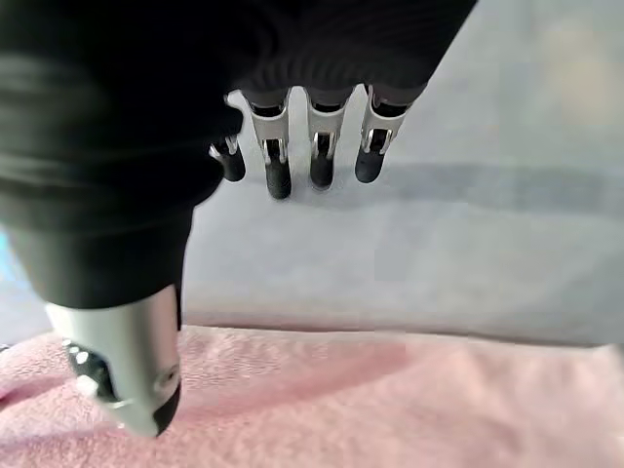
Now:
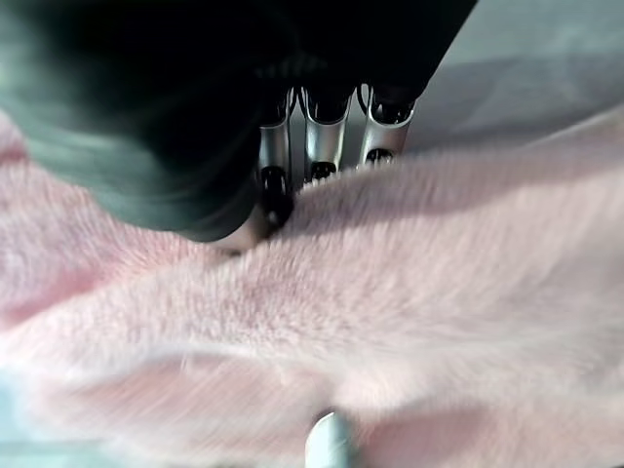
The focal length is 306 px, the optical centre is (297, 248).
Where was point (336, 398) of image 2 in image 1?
out of view
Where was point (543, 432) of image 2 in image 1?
out of view
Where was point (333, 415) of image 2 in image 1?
out of view
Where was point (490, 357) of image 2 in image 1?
out of view
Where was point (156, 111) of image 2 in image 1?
on the gripper
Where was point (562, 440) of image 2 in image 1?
out of view
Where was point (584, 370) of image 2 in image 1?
out of view
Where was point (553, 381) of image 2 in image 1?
out of view
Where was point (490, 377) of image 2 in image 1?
out of view
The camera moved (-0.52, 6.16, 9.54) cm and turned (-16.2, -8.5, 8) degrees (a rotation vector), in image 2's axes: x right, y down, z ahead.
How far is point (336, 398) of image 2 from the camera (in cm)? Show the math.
In image 1: out of view, so can't triangulate
Depth: about 12.3 cm
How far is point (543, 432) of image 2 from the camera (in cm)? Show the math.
In image 1: out of view, so can't triangulate
Depth: about 12.7 cm
